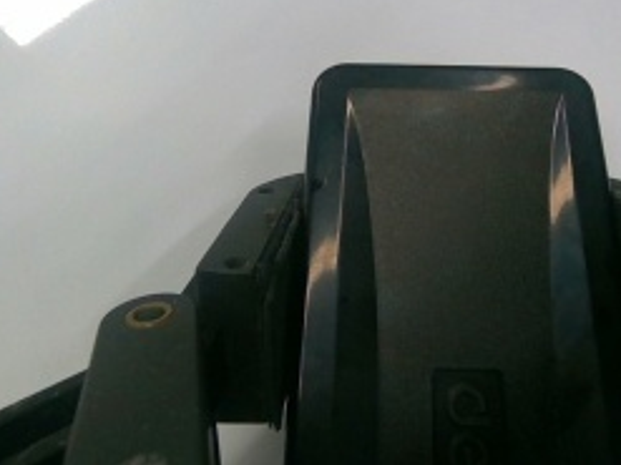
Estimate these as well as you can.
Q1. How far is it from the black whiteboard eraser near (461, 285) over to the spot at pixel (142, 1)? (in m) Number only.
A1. 0.124

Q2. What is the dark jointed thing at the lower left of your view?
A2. It looks like part of your gripper, one of its finger linkages.

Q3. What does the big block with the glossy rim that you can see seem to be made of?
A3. It seems to be made of plastic.

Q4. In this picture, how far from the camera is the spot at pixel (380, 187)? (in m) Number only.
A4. 0.086

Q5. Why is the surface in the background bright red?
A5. It isn't red; it's pale grey or white.

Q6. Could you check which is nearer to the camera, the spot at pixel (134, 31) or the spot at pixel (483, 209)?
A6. spot at pixel (483, 209)

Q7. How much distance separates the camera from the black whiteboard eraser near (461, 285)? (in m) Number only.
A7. 0.077

